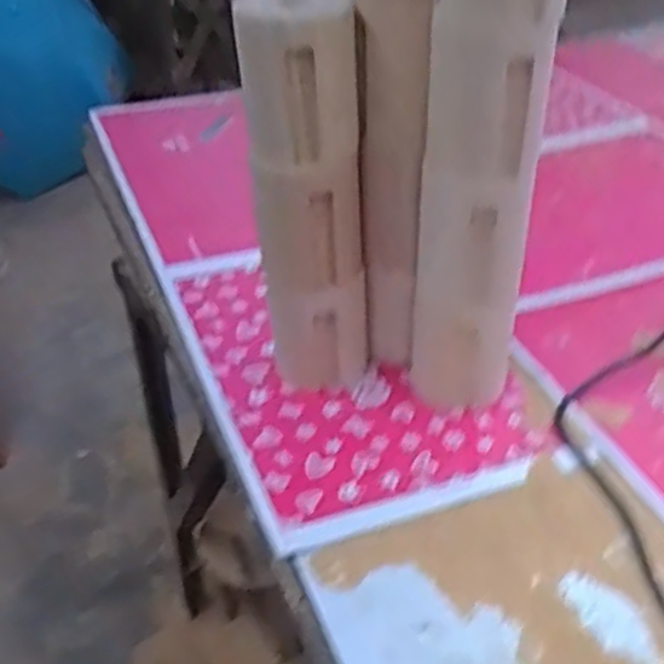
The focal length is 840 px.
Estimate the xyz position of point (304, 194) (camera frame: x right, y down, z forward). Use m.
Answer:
(-0.019, -0.098, 0.621)

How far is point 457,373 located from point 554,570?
19.1 cm

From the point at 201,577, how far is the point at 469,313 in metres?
0.896

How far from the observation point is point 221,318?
81.8cm

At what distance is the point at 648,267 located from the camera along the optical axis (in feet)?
2.767

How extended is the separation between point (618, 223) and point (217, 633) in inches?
33.20

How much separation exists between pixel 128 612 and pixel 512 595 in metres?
1.006

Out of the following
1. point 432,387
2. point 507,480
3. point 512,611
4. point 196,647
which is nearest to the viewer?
point 512,611

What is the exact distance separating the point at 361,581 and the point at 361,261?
260mm

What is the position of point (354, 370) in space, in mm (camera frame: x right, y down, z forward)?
(20, 33, 721)

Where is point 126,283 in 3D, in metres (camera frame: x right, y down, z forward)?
(-0.253, -0.058, 1.075)

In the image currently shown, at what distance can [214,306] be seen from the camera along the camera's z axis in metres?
0.829

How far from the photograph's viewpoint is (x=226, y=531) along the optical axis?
122.4 cm

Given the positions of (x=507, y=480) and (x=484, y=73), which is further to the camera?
(x=507, y=480)

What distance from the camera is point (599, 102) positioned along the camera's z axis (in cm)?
128.3

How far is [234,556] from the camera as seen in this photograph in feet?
4.026

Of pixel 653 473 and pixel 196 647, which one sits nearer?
pixel 653 473

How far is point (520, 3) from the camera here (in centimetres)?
52.6

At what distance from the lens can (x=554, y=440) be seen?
0.647m

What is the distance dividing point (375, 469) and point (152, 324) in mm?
408

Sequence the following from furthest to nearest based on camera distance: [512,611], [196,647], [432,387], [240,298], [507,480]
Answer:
1. [196,647]
2. [240,298]
3. [432,387]
4. [507,480]
5. [512,611]

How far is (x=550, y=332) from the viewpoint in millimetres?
763

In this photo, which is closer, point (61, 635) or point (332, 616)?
point (332, 616)
